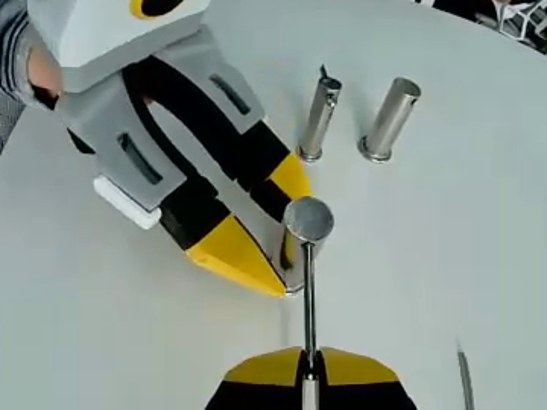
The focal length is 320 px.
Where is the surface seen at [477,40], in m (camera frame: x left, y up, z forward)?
(-0.351, 0.291, 0.425)

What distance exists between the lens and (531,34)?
217.4 centimetres

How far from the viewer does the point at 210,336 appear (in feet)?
0.51

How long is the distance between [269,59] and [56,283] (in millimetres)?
256

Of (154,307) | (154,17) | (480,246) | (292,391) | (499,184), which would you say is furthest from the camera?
(499,184)

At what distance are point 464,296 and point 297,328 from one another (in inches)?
4.48

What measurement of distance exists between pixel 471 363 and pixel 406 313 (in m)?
0.06

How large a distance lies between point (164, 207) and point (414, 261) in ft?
0.50

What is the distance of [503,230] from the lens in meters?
0.21

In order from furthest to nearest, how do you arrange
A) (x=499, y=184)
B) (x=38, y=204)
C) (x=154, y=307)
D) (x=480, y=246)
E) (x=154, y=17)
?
(x=499, y=184) > (x=480, y=246) > (x=38, y=204) > (x=154, y=307) > (x=154, y=17)

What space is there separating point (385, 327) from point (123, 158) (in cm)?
15.8

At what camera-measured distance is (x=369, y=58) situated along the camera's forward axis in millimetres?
312

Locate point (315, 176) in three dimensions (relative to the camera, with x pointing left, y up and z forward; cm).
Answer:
(-2.8, 1.9, 21.6)

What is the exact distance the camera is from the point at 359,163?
0.23m

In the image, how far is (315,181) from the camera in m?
0.21

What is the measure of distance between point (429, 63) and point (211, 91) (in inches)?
12.19

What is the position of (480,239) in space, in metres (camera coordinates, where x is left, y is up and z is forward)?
(-0.154, -0.025, 0.204)

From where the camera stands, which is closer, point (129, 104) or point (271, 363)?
point (271, 363)

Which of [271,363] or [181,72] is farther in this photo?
[181,72]

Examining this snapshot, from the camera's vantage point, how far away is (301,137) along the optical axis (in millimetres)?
234

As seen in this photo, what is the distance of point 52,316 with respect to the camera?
14.5 cm

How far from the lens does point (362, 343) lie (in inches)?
6.29

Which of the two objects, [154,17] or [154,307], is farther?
[154,307]
